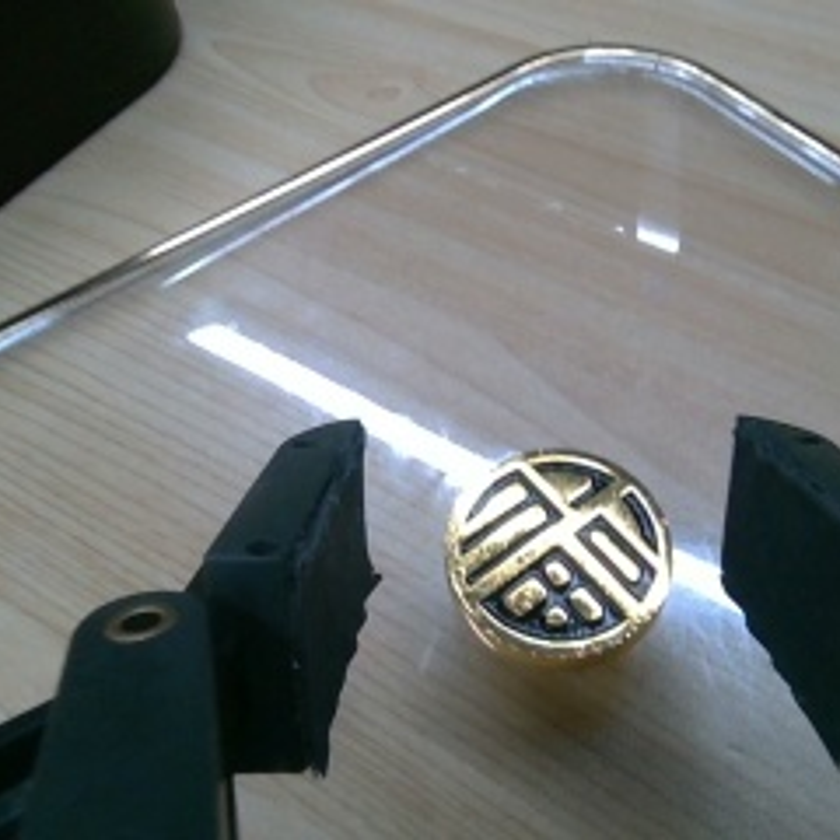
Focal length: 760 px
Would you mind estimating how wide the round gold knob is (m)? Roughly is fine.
0.03 metres
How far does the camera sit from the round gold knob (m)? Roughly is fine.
0.11 metres
